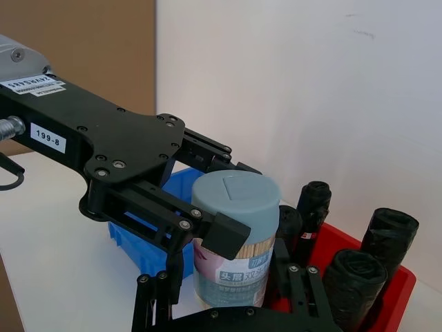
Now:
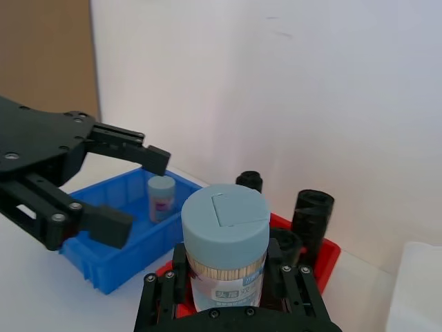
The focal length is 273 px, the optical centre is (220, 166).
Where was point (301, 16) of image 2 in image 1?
[387, 13]
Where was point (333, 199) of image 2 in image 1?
[417, 222]
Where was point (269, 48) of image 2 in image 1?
[344, 49]
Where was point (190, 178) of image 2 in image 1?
hidden
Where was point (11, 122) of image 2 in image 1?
[110, 125]
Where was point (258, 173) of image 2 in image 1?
[327, 185]
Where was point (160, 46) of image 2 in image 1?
[223, 44]
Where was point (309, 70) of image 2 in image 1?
[390, 75]
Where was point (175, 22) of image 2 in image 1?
[241, 20]
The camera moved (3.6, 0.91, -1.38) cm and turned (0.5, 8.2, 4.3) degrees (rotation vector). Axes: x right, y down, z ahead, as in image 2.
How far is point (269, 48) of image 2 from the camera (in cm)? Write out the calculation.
In image 1: (344, 49)
Lens distortion: small
Without the rotation = (344, 49) rotated by (-0.5, -8.2, -4.3) degrees = (291, 50)
Shift in x = 291 - 269 = 22 px
Pixels from centre = 291 - 220 = 71 px
Depth = (focal length * move right - pixels from centre * move ahead) / shift = (273 * 3.6 - 71 * (-1.38)) / 22 = (982.8 - (-97.98)) / 22 = 1080.78 / 22 = 49.1 cm
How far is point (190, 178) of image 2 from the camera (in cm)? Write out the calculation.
In image 1: hidden, so can't triangulate
Estimated depth ≈ 69.8 cm
